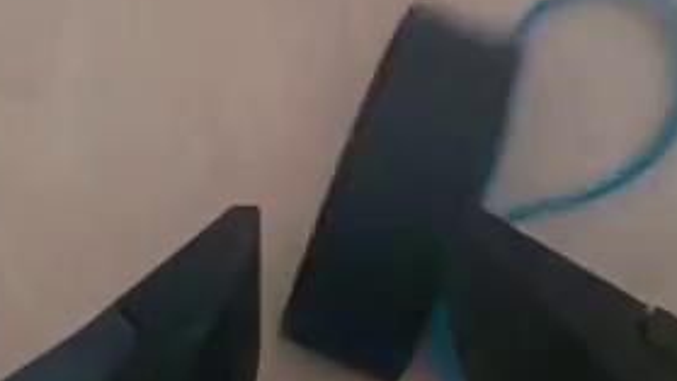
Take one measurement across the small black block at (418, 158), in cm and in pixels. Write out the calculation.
Physical size ≈ 5.5 cm
Edges: (337, 360), (471, 27)
Size in the image = √((471 − 337)² + (360 − 27)²) = 359 px
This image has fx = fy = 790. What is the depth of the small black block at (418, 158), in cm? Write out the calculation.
Distance = focal length × physical size ÷ size in the image = 790 × 5.5 ÷ 359 = 12.1 cm
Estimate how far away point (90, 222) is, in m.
0.136
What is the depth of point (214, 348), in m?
0.075
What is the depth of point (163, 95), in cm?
13.9
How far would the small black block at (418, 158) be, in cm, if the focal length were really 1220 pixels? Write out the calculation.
Distance = focal length × physical size ÷ size in the image = 1220 × 5.5 ÷ 359 = 18.7 cm
